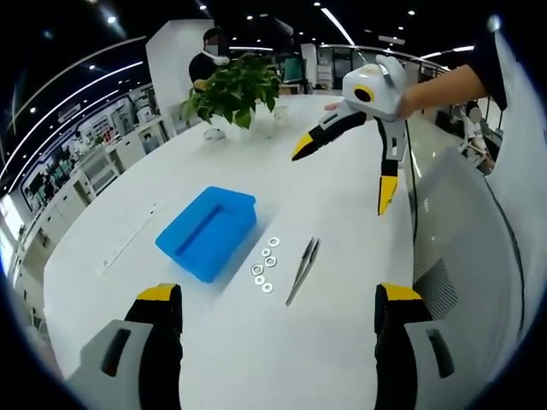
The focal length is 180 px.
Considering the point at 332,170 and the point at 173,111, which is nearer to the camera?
the point at 332,170

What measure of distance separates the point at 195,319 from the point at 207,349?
0.052 meters

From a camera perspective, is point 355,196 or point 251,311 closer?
point 251,311

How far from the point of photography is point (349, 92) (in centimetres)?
18.4

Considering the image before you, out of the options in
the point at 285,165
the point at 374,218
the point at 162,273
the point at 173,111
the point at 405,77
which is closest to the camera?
the point at 405,77

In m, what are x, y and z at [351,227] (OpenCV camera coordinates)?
(0.135, 0.040, 0.300)

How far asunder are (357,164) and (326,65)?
259.10 inches

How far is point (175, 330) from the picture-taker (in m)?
0.061

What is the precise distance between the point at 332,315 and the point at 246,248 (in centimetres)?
17.5

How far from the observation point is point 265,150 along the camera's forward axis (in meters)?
0.572

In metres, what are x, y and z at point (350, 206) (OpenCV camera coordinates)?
(0.150, 0.002, 0.340)

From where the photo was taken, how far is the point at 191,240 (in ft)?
1.039

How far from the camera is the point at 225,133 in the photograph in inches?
28.38

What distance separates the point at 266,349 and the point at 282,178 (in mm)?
367

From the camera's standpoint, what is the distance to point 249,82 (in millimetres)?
492

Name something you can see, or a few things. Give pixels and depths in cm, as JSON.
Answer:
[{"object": "person", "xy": [209, 60], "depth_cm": 100.7}, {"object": "washers", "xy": [270, 261], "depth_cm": 27.3}]

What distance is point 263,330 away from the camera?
7.53 inches

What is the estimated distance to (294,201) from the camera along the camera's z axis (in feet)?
1.222
